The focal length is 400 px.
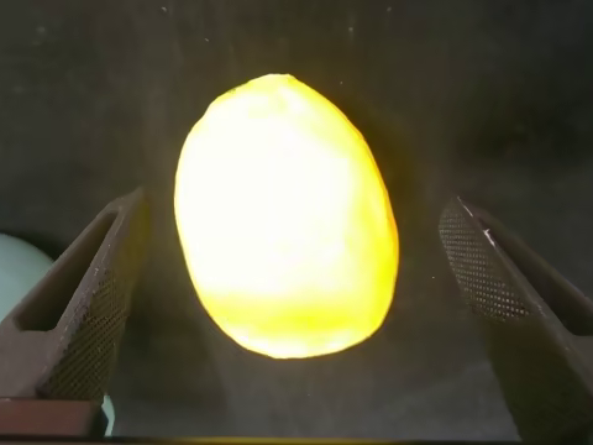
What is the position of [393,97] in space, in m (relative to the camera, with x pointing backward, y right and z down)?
(-0.135, 0.032, -0.041)

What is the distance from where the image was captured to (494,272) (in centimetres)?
10.0

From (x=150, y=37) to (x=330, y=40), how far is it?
0.056 metres

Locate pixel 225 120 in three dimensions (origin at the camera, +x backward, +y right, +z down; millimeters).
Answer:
(-95, -17, -24)

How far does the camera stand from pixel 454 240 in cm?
12.3

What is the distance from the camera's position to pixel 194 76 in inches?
4.98

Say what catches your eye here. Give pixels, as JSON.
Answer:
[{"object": "lemon", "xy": [287, 216]}]

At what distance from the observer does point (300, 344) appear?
4.49 inches

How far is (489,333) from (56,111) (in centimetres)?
14.6

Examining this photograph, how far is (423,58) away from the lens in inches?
5.11

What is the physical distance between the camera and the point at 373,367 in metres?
0.183

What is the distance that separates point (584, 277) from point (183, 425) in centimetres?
18.8

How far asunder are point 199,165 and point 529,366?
86mm

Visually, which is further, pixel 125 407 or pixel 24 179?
pixel 125 407

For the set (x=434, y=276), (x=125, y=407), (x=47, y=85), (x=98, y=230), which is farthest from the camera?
(x=125, y=407)

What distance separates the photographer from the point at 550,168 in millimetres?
147

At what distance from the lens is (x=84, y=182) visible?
0.140 metres

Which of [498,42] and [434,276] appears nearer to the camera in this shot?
[498,42]
